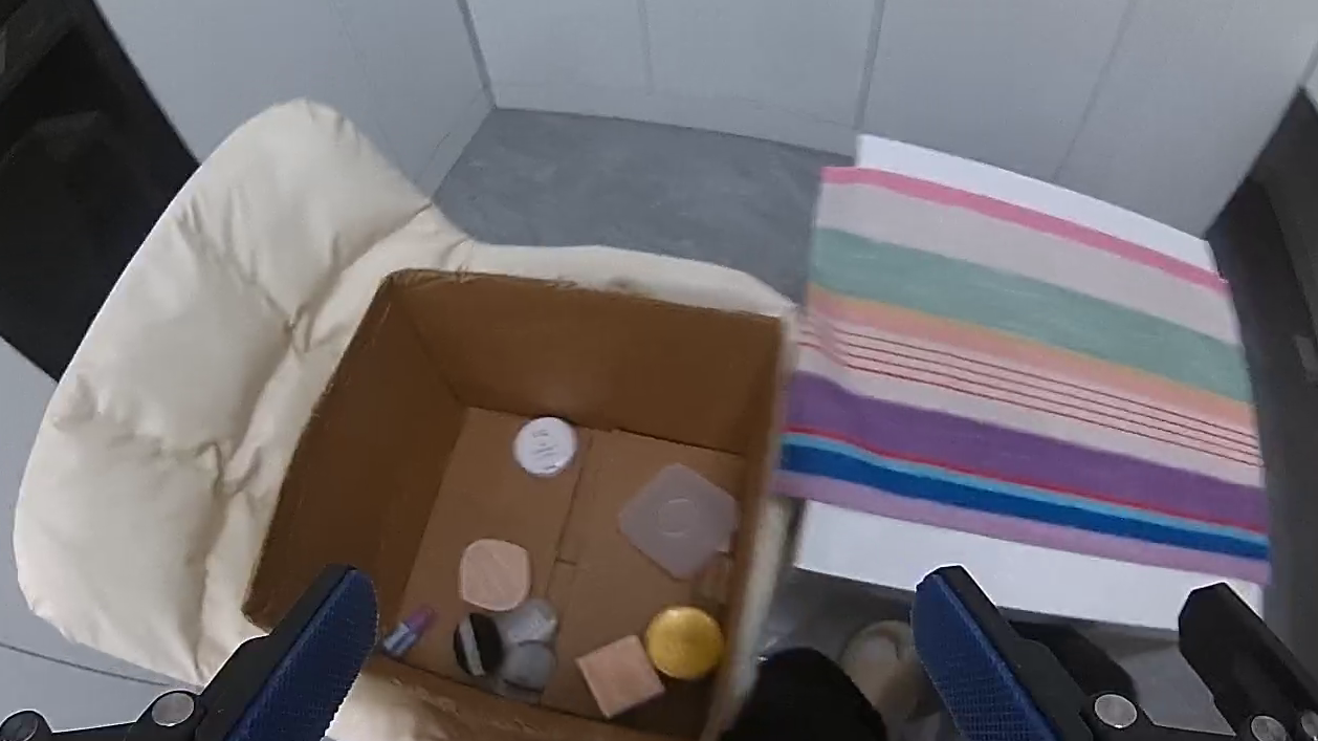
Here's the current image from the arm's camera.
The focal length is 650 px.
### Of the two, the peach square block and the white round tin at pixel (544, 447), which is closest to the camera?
The peach square block.

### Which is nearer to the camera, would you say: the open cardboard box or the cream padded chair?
The cream padded chair.

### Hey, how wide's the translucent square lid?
85 millimeters.

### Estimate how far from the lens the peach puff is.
533 millimeters.

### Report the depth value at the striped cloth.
568 millimeters.

